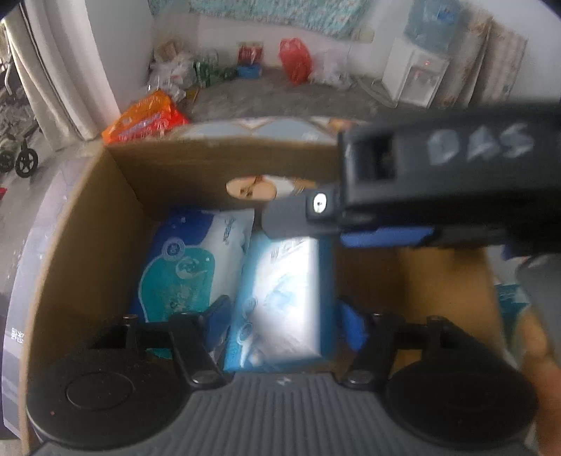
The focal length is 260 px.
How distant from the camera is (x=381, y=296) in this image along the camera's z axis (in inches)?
9.26

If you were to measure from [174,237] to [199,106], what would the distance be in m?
1.250

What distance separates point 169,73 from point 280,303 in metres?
1.610

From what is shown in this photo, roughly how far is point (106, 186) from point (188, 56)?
4.861 feet

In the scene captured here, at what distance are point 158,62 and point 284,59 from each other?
75.8cm

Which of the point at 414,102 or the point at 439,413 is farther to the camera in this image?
the point at 414,102

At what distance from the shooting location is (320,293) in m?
0.122

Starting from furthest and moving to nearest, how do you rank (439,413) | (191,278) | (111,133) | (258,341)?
(111,133), (191,278), (258,341), (439,413)

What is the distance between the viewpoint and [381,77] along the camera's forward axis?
4.416 feet

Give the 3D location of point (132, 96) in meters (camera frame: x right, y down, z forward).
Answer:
(-0.871, -0.815, 1.158)

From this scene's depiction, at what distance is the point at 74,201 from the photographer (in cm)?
15.7

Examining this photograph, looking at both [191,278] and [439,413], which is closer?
[439,413]

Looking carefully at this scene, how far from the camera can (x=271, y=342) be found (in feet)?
0.387

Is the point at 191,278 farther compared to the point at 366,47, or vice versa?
the point at 366,47

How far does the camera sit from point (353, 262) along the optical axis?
25.1cm

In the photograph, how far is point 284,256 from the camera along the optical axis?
134mm

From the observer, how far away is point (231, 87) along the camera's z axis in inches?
51.72

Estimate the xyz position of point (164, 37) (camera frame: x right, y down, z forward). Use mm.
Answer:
(-746, -1256, 1146)

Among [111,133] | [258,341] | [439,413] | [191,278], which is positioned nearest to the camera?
[439,413]

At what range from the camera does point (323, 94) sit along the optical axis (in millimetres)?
1270

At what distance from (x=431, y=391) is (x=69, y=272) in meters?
0.224

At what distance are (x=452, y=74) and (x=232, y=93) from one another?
1.290m

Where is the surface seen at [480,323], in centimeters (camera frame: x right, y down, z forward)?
(12.4, 5.3, 12.5)
